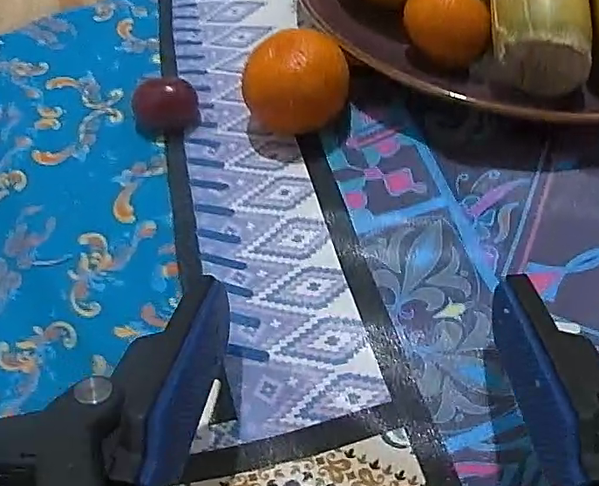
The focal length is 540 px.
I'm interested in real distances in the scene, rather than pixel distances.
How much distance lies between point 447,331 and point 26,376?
12.2cm

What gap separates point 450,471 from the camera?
0.118m

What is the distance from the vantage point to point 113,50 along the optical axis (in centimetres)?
22.3

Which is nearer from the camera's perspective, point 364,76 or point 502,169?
point 502,169

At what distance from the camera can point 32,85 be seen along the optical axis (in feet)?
0.685

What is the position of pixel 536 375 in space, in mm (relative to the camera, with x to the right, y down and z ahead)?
(41, 25, 86)

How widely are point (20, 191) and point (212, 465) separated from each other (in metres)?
0.120

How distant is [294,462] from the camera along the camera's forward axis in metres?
0.124

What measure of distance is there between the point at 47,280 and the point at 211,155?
71mm

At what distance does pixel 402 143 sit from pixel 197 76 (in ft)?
0.292

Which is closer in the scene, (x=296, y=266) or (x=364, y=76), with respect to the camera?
(x=296, y=266)

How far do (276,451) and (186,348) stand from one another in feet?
0.153

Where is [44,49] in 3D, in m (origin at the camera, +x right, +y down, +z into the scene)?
(-0.125, -0.086, 0.224)

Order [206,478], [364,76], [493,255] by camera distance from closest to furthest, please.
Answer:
1. [206,478]
2. [493,255]
3. [364,76]

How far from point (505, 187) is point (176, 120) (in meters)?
0.116

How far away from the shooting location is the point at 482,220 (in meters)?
0.155

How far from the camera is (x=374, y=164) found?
6.75 inches

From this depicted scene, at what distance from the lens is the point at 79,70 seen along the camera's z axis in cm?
21.6

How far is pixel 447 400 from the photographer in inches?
5.05

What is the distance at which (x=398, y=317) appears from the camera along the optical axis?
14.3 centimetres

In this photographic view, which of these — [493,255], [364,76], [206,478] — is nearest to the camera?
[206,478]

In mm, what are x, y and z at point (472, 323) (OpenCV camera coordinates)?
(46, 23, 138)

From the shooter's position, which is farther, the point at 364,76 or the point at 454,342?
the point at 364,76
